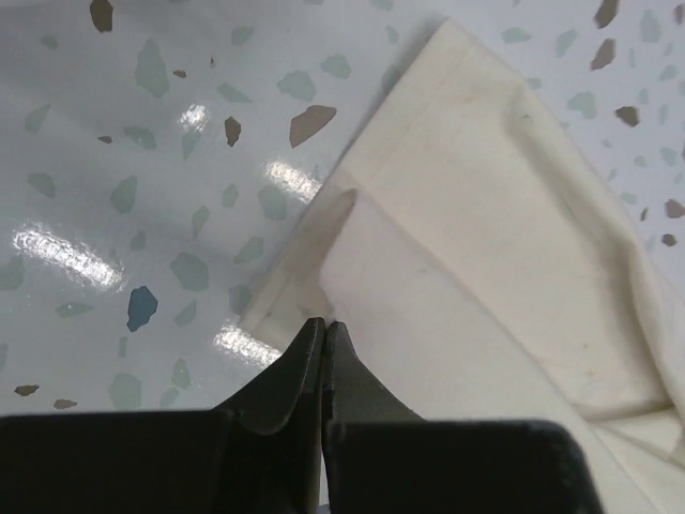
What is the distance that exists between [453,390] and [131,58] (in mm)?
236

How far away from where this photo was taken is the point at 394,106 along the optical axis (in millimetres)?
206

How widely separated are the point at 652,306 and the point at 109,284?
0.319 meters

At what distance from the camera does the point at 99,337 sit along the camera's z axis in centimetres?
18.9

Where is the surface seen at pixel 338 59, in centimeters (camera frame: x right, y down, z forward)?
(-0.5, -9.4, 19.5)

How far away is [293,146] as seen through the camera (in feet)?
0.645

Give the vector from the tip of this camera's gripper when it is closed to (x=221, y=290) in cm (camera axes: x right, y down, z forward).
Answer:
(-5.4, -1.0, 5.2)

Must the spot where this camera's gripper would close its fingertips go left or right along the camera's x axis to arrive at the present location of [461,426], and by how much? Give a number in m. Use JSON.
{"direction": "right", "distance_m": 0.017}

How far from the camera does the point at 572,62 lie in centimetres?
23.0

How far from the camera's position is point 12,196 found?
169 millimetres

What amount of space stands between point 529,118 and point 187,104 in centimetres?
17.1

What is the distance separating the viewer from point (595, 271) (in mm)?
264

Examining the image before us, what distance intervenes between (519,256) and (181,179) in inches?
7.41

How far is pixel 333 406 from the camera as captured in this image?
3.03 inches

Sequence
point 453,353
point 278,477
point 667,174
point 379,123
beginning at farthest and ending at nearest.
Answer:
point 667,174 > point 453,353 > point 379,123 > point 278,477

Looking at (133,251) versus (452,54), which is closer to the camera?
(133,251)

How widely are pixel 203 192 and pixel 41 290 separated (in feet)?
0.266

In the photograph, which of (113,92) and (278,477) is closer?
(278,477)

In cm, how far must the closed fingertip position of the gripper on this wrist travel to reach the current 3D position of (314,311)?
6.8

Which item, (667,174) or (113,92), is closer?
(113,92)

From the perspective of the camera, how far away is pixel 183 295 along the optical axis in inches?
7.70

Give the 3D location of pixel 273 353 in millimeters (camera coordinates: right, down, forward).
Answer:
(-39, 48, 214)

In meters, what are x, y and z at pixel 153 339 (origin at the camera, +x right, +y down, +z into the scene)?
(-0.092, 0.037, 0.196)

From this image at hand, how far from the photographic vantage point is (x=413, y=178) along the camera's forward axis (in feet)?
0.710

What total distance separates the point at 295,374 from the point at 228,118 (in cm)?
13.5

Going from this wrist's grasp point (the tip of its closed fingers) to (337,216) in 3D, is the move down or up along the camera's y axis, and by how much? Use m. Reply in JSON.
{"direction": "up", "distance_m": 0.046}

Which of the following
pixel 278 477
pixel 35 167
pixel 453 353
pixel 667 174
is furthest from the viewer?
pixel 667 174
